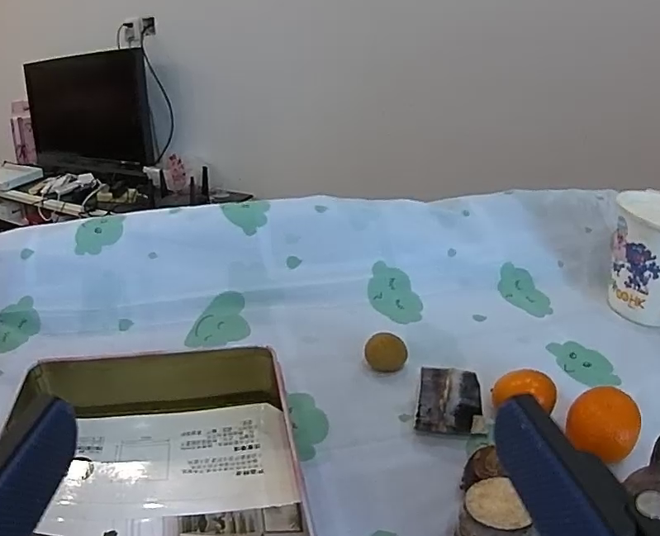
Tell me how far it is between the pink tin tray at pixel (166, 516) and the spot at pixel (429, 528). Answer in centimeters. 13.0 cm
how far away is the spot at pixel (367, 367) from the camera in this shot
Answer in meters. 0.344 m
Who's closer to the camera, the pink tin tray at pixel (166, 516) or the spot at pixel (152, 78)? The pink tin tray at pixel (166, 516)
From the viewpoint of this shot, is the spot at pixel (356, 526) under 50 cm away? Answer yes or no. Yes
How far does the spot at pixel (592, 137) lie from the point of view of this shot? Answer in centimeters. 116.9 cm
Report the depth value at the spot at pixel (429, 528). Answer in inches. 8.8 in
